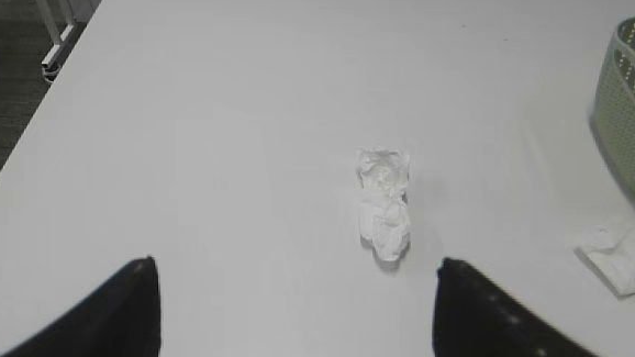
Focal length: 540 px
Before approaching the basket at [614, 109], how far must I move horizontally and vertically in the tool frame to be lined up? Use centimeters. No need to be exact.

You'd move 27 cm right and 5 cm down.

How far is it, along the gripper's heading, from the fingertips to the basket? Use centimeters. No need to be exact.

It's 33 cm.

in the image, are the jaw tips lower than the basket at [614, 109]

Yes.

